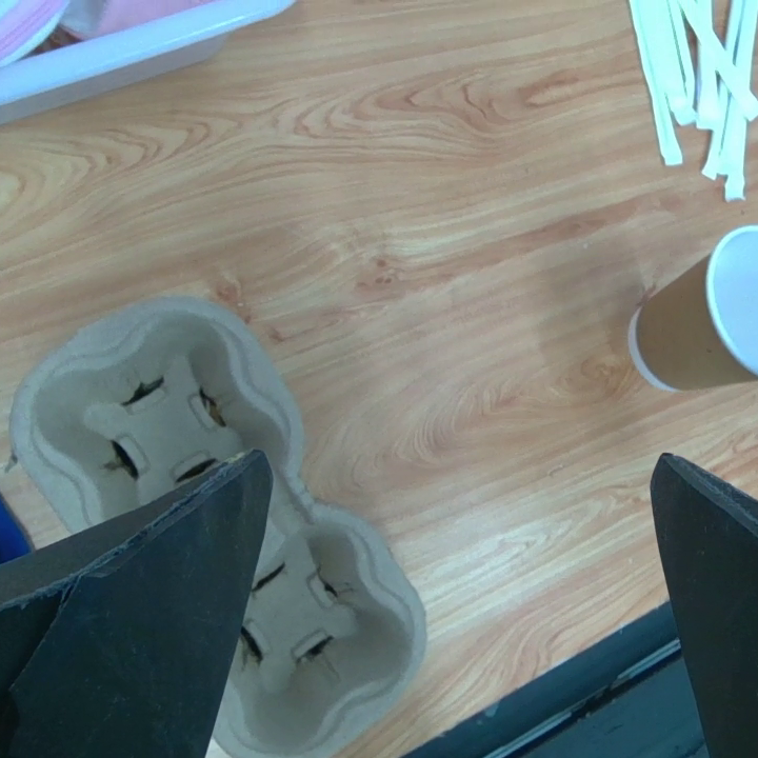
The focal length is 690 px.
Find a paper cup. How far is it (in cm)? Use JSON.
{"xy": [690, 330], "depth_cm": 37.8}
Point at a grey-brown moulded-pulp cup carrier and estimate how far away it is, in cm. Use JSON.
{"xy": [156, 396], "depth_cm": 32.6}
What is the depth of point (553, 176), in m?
0.469
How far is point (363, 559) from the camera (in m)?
0.320
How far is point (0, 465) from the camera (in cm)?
34.3
